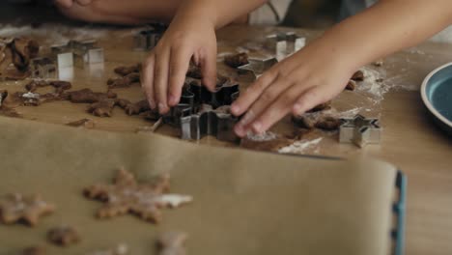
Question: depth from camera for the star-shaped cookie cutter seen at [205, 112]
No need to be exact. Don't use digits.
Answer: Ninety-five centimetres

